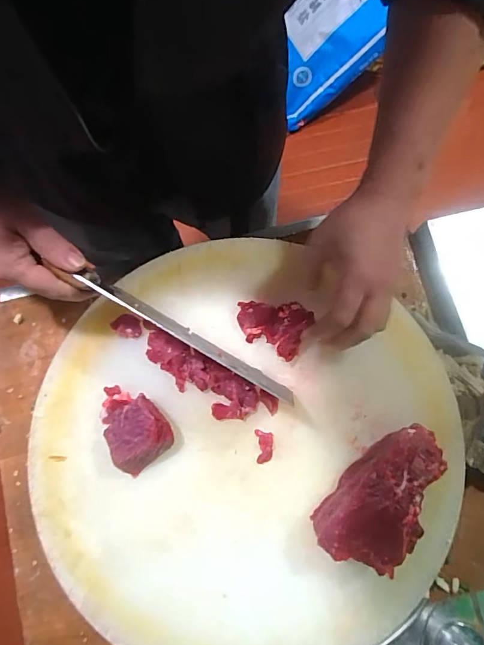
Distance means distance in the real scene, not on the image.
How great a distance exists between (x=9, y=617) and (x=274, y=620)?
45.35 inches

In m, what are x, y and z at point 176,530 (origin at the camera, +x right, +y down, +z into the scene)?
(-0.062, 0.196, 0.407)

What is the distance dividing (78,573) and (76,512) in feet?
0.176

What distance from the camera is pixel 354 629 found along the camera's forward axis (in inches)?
15.43

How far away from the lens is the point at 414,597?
39.7cm

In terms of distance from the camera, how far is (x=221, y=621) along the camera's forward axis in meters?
0.388

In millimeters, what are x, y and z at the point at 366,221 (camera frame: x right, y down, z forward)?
(104, -85, 366)

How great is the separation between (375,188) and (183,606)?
40.7cm

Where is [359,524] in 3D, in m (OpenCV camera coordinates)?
(0.099, 0.169, 0.360)

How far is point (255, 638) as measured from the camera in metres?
0.388

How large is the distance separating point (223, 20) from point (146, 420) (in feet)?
1.032

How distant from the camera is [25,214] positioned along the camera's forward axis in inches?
13.74

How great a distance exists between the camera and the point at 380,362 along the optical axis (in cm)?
44.6

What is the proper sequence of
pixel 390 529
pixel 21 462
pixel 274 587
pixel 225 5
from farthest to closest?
pixel 21 462
pixel 274 587
pixel 390 529
pixel 225 5

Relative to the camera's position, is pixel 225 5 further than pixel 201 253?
No

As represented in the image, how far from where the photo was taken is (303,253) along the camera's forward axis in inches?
17.93

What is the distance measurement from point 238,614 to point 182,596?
0.175 feet

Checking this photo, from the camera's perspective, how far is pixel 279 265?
45.9cm

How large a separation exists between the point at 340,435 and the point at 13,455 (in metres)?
0.344

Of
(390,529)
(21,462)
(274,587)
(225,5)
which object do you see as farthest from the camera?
(21,462)

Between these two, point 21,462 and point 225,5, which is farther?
point 21,462

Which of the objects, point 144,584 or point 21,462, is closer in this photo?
point 144,584

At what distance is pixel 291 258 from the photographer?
0.458 m
